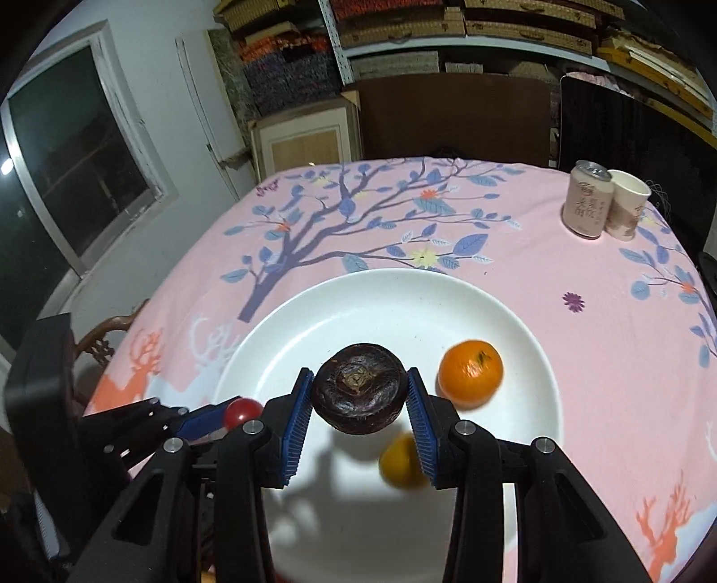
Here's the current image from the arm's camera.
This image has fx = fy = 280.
Would the dark brown flat fruit near (358, 387) go between two walls 2cm apart?
nope
the plate near (403, 304) vs the orange fruit near (469, 373), which is further away
Use a full sentence.
Between the plate near (403, 304) and the orange fruit near (469, 373), the greater distance from the camera belongs to the plate.
Depth comparison between the yellow fruit near (399, 462) and the dark brown flat fruit near (358, 387): which is farther? Use a full sentence.
Between the yellow fruit near (399, 462) and the dark brown flat fruit near (358, 387), the more distant from the lens is the yellow fruit.
Can you estimate how far the yellow fruit near (399, 462) is from the dark brown flat fruit near (358, 387)? Use a full sentence.
A string stretched from the dark brown flat fruit near (358, 387) to the yellow fruit near (399, 462) would measure 6.8cm.
